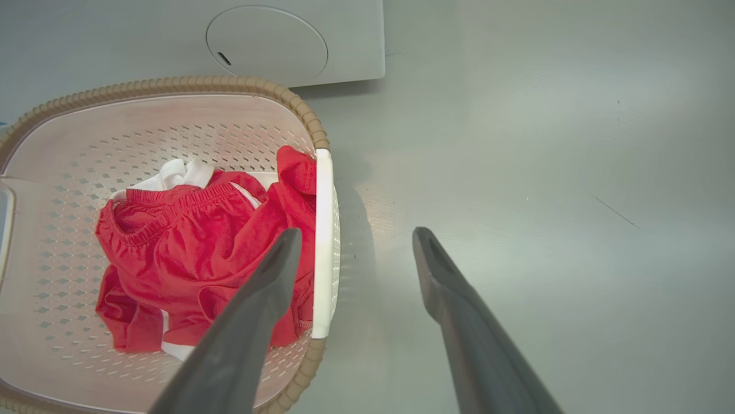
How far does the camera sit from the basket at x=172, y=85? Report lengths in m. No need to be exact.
Relative to the camera, the basket at x=172, y=85 sits at a depth of 0.22 m.
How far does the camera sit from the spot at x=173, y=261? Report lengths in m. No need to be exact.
Relative to the camera, the spot at x=173, y=261 sits at a depth of 0.24 m.
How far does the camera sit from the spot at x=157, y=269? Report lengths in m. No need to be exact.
Relative to the camera, the spot at x=157, y=269 sits at a depth of 0.24 m.
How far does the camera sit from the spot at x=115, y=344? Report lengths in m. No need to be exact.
Relative to the camera, the spot at x=115, y=344 sits at a depth of 0.24 m.
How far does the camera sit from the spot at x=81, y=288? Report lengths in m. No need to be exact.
Relative to the camera, the spot at x=81, y=288 sits at a depth of 0.26 m.
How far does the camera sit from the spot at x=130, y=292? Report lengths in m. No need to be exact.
Relative to the camera, the spot at x=130, y=292 sits at a depth of 0.25 m.
